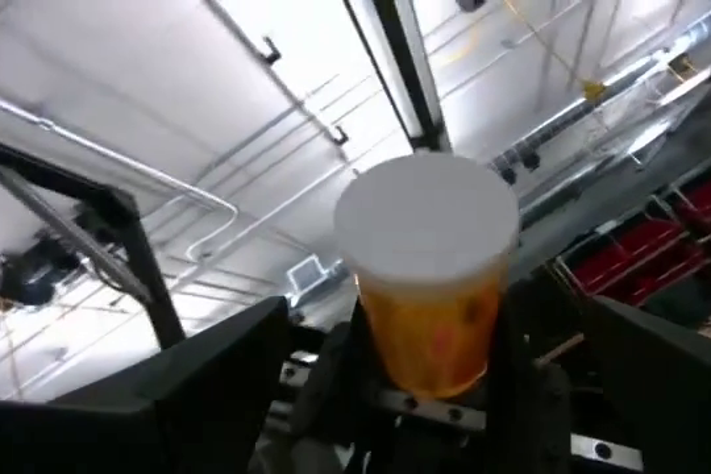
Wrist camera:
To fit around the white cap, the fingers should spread 1.8 inches.
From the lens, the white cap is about 4.1 inches away.
